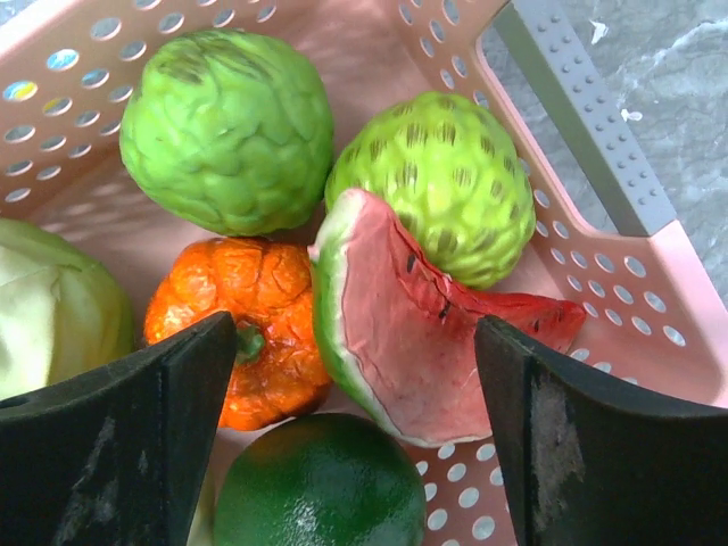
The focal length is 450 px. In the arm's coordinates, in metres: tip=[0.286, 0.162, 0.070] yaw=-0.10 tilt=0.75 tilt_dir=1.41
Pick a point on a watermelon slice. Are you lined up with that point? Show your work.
Watermelon slice: at (395, 321)
Where the gripper would land, going straight down: (363, 320)
Gap right in the picture ≈ 0.008 m
Gap up in the picture ≈ 0.006 m
Picture right, in the arm's axes = (cos(yaw), sin(yaw)) = (cos(-0.10), sin(-0.10)) = (0.995, -0.100)
Picture up, in the arm's axes = (-sin(yaw), cos(yaw)) = (0.100, 0.995)
Move = gap right × picture right + gap up × picture up = 0.008 × (0.995, -0.100) + 0.006 × (0.100, 0.995) = (0.009, 0.005) m
Goal = tip + move = (0.286, 0.162) + (0.009, 0.005) = (0.295, 0.167) m
Distance to move = √(0.009² + 0.005²) = 0.010 m
Lined up (within 0.02 m)? 0.010 < 0.02, so yes
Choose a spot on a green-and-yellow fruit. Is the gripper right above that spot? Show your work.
Green-and-yellow fruit: at (433, 154)
Where the gripper would land, going straight down: (363, 320)
Gap right in the picture ≈ 0.021 m
Gap up in the picture ≈ 0.052 m
Picture right, in the arm's axes = (cos(yaw), sin(yaw)) = (cos(-0.10), sin(-0.10)) = (0.995, -0.100)
Picture up, in the arm's axes = (-sin(yaw), cos(yaw)) = (0.100, 0.995)
Move = gap right × picture right + gap up × picture up = 0.021 × (0.995, -0.100) + 0.052 × (0.100, 0.995) = (0.026, 0.050) m
Goal = tip + move = (0.286, 0.162) + (0.026, 0.050) = (0.312, 0.212) m
Distance to move = √(0.026² + 0.050²) = 0.056 m
Lined up (within 0.02 m)? 0.056 ≥ 0.02, so no
